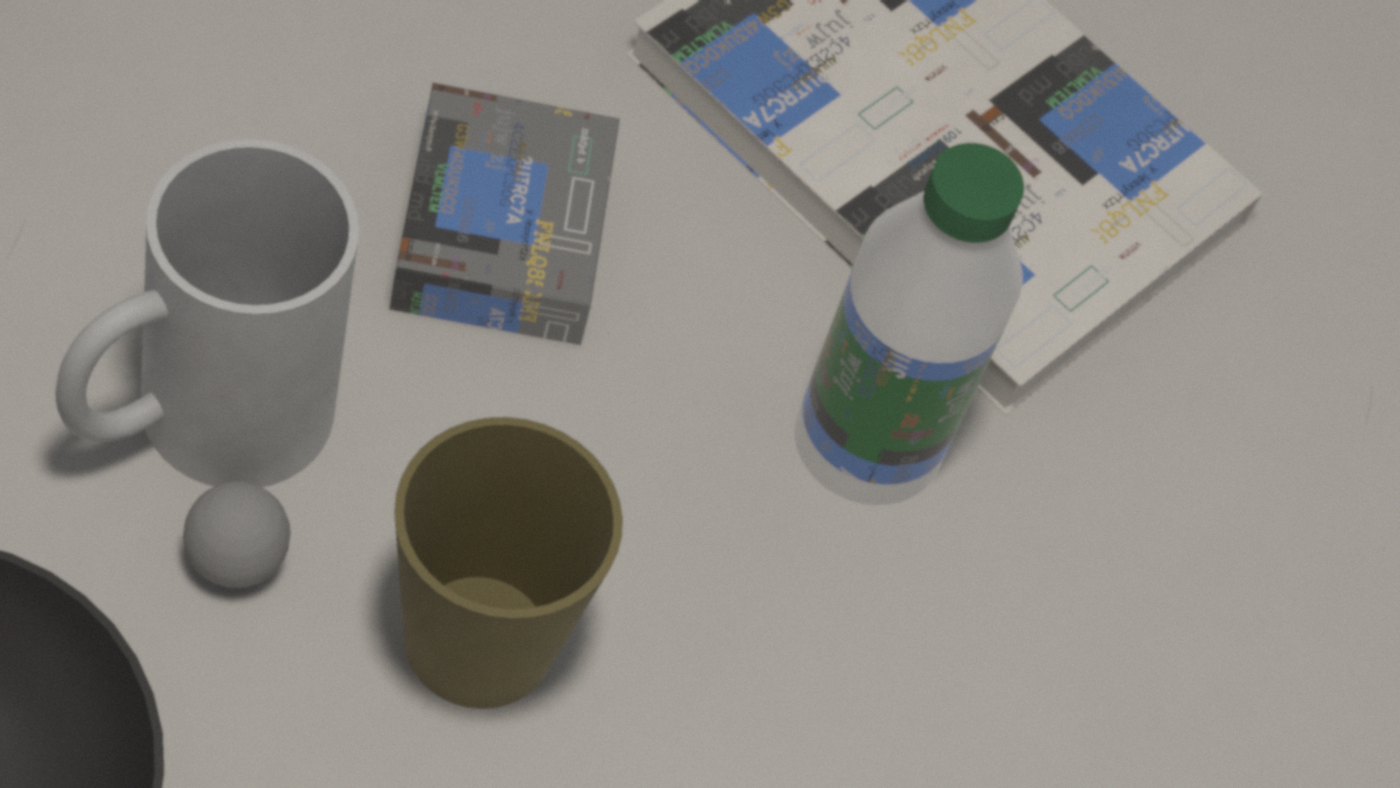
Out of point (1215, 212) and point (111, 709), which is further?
point (1215, 212)

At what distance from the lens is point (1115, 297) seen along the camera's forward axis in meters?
1.126

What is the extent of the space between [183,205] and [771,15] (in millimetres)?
275

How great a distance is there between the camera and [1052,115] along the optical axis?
1.167 metres

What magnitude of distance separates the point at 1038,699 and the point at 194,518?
29.6 centimetres

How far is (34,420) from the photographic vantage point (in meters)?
1.047

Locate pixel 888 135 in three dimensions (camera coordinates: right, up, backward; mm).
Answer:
(71, 97, -1148)

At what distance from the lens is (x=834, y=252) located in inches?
44.93

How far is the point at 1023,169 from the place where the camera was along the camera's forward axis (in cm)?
115.0

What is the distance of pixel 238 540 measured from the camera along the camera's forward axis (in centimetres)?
100.0

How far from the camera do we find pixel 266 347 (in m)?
0.971

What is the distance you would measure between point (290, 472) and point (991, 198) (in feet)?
0.865

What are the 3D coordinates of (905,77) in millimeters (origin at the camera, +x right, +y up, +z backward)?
(78, 121, -1164)

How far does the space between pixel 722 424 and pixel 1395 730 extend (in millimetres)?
261

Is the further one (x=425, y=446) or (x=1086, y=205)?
(x=1086, y=205)

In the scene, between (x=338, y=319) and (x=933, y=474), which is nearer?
(x=338, y=319)

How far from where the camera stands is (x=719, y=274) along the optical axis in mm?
1128
